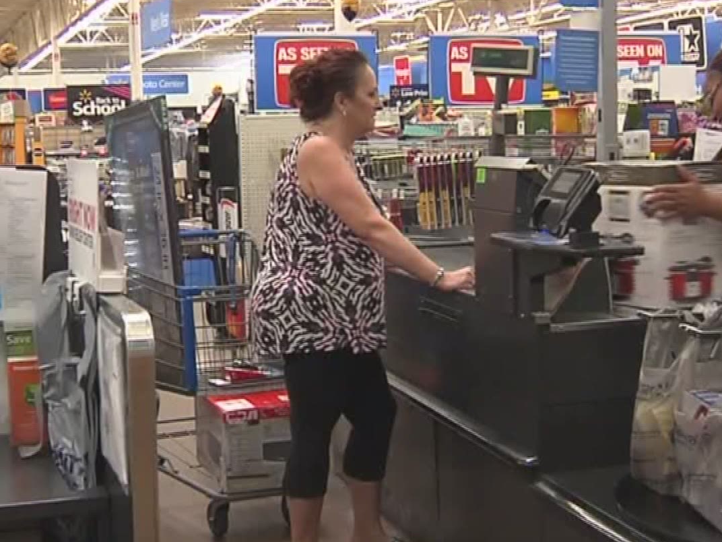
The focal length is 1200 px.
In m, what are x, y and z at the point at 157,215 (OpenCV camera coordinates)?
(-0.68, -0.19, 4.10)

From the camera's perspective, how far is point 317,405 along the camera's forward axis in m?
3.61

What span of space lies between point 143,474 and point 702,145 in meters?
2.55

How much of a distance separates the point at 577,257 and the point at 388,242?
84 cm

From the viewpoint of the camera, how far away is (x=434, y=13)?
2854 cm

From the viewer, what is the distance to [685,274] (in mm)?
2892

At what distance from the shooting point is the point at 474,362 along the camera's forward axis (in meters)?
3.37

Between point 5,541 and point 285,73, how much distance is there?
7.16 metres

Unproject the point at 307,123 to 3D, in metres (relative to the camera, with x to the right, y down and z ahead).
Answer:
(-0.16, -0.44, 3.65)

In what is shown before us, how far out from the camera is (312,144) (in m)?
3.50

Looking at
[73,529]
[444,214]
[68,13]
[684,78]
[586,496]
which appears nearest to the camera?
[73,529]

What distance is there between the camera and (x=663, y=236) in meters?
2.86

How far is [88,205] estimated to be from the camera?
2.35 meters

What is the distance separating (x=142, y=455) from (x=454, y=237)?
9.79ft

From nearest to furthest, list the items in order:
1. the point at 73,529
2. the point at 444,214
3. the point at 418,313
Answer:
the point at 73,529 → the point at 418,313 → the point at 444,214

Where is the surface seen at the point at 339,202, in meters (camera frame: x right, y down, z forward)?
(-0.06, -0.20, 3.48)

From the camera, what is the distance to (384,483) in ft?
15.0

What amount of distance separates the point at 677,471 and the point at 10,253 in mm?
1476

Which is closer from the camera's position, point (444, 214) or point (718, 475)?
point (718, 475)

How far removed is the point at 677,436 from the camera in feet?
8.09

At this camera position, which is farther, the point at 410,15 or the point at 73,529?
the point at 410,15

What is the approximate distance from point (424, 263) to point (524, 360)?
0.54 metres

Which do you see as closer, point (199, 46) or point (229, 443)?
point (229, 443)
